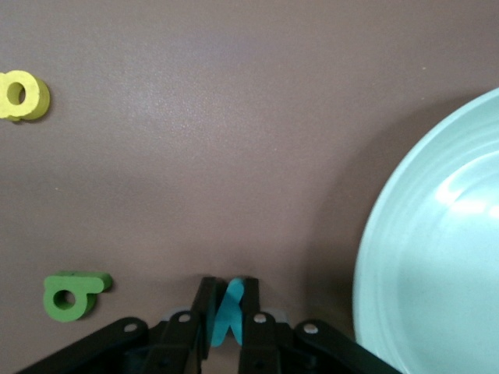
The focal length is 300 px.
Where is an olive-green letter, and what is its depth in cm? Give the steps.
Location: (72, 294)
Endpoints: (77, 272), (77, 319)
Span in the image = 319 - 272 = 47 px
Real span ~ 2.4 cm
Distance = focal length * real span / span in the image = 300 * 2.4 / 47 = 15.3 cm
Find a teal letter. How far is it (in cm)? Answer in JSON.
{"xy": [227, 313], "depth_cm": 14.8}
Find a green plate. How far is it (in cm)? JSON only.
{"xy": [436, 257], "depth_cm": 14.8}
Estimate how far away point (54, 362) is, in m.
0.094
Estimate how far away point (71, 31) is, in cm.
16.4
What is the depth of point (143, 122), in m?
0.162
